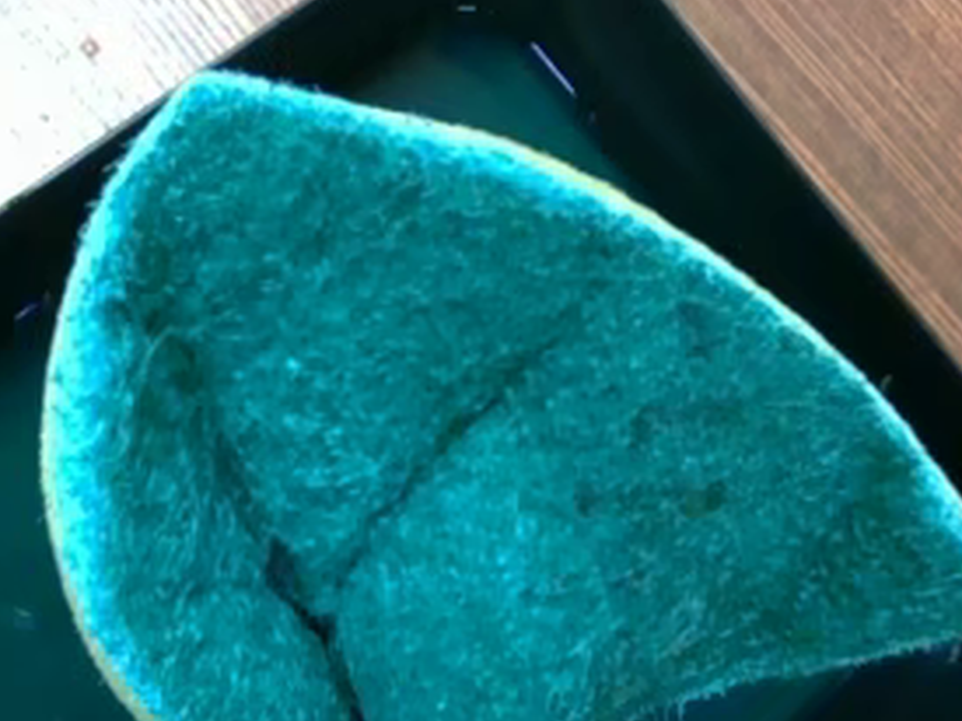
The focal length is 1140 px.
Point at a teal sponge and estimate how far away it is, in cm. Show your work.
Position in the image: (487, 491)
Endpoints: (126, 696), (718, 261)
Size in the image = √((718 - 126)² + (696 - 261)²) = 735 px
Physical size ≈ 4.9 cm
Depth = focal length · physical size / size in the image = 1140 · 4.9 / 735 = 7.6 cm
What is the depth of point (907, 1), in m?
0.30
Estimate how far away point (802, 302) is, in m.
0.24
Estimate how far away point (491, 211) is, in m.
0.08
